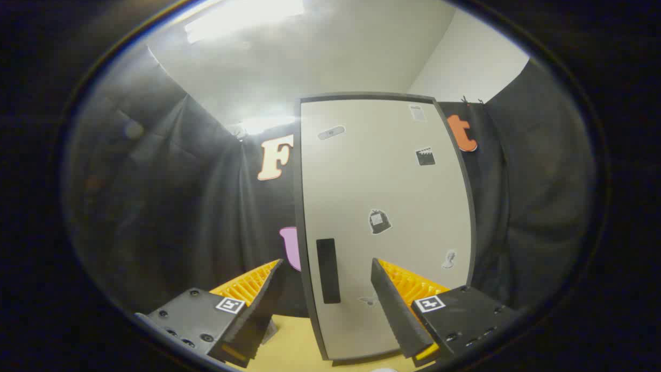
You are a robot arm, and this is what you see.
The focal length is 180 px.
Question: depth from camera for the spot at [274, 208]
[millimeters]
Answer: Close to 945 millimeters.

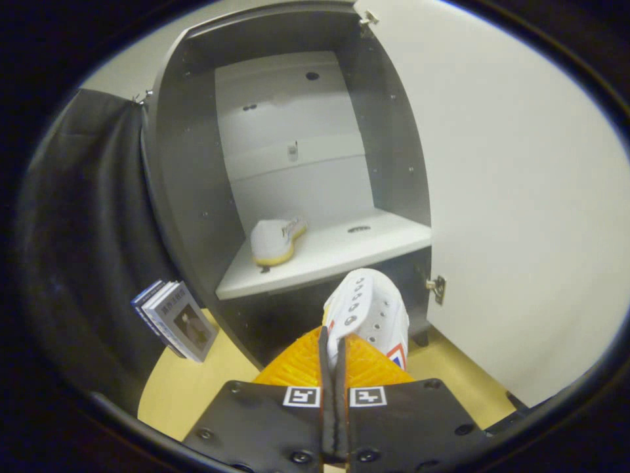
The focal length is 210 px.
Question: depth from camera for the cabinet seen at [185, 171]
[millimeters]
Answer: Close to 248 millimeters.

